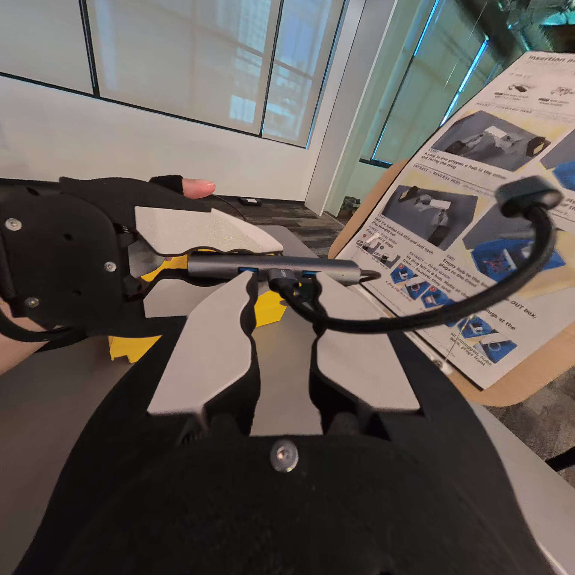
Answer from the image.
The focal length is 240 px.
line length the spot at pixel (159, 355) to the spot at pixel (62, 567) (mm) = 46
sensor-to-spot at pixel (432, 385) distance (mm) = 69
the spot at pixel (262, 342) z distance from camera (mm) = 444
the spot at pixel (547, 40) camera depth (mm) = 3376
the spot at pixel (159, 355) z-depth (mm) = 78
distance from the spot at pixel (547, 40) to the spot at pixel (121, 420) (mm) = 6065
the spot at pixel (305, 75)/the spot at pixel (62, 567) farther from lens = spot at pixel (305, 75)
